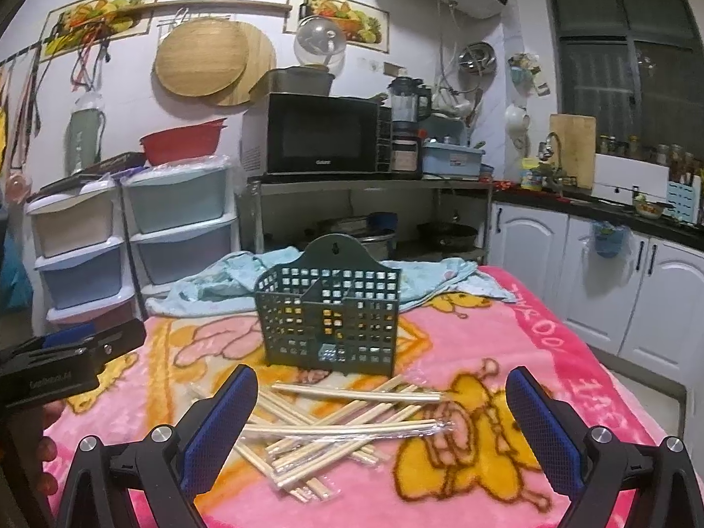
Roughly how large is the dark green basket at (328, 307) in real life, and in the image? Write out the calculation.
Physical span ≈ 17.5 cm
Edge pixels: (320, 369), (333, 233)
Span in pixels = √((333 - 320)² + (369 - 233)²) = 137 px
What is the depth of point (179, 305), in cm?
50.5
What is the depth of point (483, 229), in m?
1.54
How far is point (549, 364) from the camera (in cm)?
36.7
